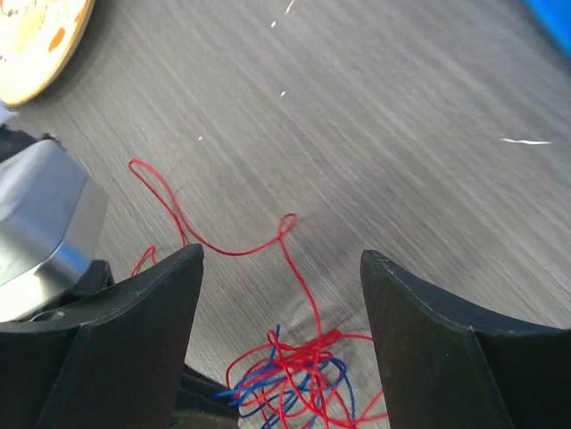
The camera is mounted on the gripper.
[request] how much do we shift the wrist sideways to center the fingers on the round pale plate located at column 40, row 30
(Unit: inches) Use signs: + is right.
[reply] -9
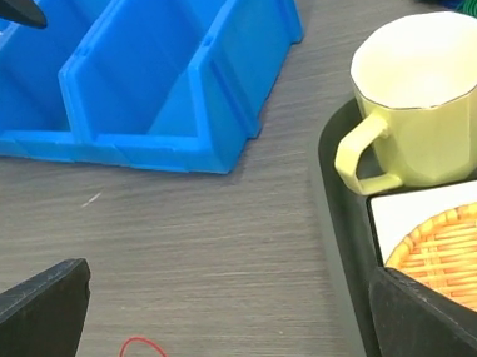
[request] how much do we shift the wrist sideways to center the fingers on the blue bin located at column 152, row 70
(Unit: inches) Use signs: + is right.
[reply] -4
